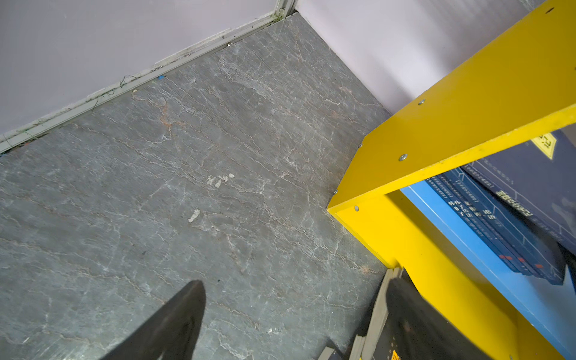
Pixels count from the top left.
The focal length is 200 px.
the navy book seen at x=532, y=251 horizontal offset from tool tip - 264 mm right
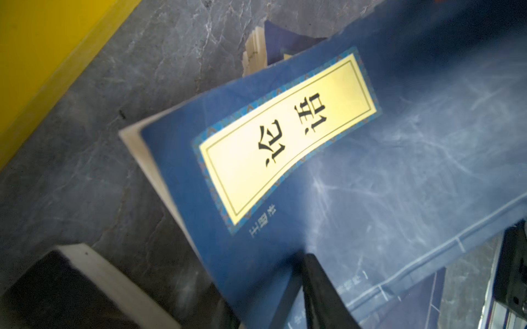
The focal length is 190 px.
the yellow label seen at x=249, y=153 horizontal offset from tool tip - 6 mm left
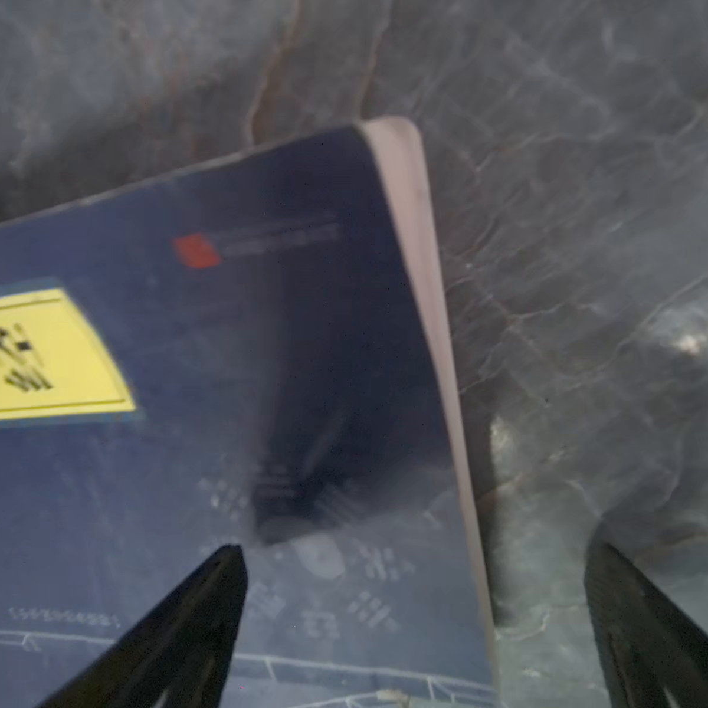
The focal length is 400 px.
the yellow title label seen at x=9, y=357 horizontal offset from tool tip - 96 mm left
